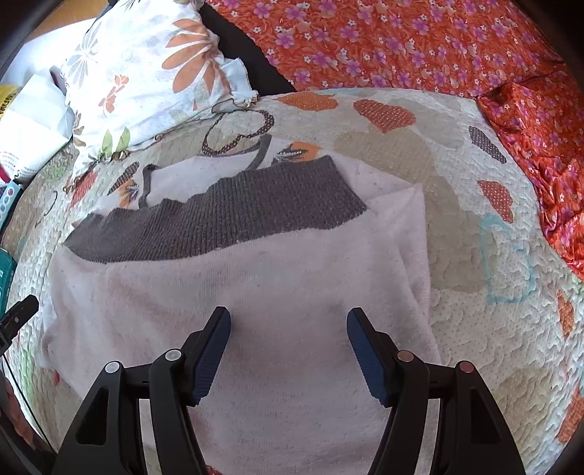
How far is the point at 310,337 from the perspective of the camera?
0.119 metres

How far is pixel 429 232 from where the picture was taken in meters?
0.162

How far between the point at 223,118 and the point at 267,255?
0.258 metres

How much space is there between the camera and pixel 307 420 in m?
0.100

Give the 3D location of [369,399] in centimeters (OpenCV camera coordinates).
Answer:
(4.6, 8.4, 10.2)

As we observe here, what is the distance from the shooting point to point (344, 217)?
0.158 meters

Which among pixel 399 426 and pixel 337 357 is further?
pixel 337 357

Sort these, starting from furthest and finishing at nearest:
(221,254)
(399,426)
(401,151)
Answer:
(401,151), (221,254), (399,426)

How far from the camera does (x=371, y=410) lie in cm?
9.9

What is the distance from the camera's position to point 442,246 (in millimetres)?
156

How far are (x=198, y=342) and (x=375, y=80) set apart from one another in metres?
0.469

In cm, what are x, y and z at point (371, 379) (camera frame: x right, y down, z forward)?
(3.3, 5.0, 7.4)

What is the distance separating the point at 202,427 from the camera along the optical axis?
101 millimetres

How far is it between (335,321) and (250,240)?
0.252 feet

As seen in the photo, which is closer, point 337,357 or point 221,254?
point 337,357

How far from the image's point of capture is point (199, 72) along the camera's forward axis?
9.50 inches

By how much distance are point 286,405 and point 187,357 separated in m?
0.069

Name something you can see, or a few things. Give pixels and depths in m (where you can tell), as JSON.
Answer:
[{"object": "dark grey knitted band", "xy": [225, 215]}, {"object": "grey strap", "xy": [260, 153], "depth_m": 0.209}, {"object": "small pale pink garment", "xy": [255, 292], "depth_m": 0.133}, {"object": "orange flowered cloth", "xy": [419, 44]}]
